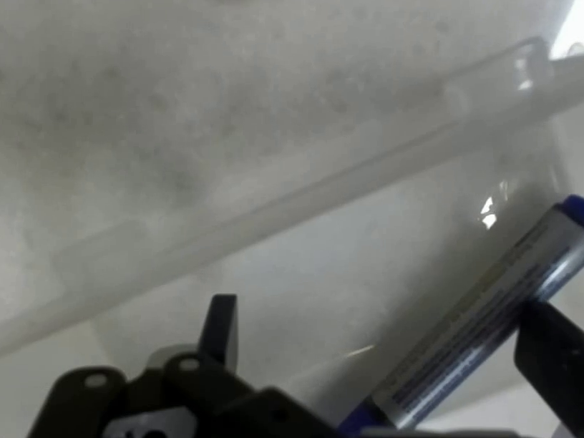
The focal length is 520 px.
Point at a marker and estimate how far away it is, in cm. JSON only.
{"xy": [564, 240], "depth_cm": 15.6}
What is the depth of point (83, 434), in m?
0.092
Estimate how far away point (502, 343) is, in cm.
16.9
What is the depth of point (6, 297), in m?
0.171
